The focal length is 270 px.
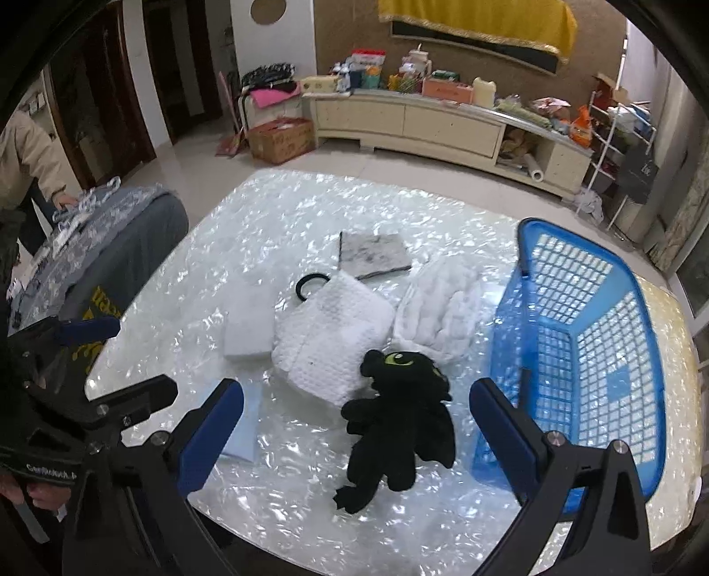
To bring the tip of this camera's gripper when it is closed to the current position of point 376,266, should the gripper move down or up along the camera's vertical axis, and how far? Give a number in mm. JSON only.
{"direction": "up", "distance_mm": 82}

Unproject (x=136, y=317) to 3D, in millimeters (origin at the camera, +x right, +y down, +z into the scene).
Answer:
(-340, 26, 319)

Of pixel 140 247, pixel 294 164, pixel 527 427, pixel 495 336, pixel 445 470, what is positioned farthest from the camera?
pixel 294 164

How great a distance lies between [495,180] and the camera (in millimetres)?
1330

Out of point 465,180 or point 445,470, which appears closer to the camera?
point 445,470

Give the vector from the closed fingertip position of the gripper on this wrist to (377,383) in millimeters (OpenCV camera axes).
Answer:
(17, 35, 100)

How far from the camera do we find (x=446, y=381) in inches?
8.58

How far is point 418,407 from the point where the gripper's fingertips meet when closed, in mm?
111

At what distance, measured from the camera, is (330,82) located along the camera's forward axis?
3.749 ft

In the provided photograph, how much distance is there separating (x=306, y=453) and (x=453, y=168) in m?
1.608

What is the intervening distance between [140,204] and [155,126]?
2456 millimetres

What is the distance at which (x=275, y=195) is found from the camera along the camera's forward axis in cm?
47.6

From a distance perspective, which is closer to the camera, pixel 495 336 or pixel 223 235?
pixel 495 336

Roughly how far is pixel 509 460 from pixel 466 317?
24.2cm

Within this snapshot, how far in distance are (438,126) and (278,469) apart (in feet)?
5.273

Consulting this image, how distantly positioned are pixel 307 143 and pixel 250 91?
581 mm

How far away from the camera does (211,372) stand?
27.6 centimetres

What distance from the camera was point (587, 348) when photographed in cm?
24.9

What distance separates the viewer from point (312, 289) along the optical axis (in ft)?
1.128

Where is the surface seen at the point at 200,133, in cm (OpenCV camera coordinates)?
(-168.9, -182.7, 217.0)

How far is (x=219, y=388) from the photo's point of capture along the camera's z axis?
0.303ft

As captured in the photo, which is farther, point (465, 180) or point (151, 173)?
point (151, 173)

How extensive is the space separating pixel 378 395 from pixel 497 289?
22.5 cm

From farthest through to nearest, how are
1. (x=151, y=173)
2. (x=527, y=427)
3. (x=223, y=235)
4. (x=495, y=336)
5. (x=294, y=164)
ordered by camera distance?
(x=151, y=173) → (x=294, y=164) → (x=223, y=235) → (x=495, y=336) → (x=527, y=427)

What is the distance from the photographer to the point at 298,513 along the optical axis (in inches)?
7.59

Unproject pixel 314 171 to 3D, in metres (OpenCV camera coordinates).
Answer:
(-0.232, -0.717, 1.363)

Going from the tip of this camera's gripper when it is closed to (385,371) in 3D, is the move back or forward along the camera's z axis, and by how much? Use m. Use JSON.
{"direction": "forward", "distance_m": 0.094}
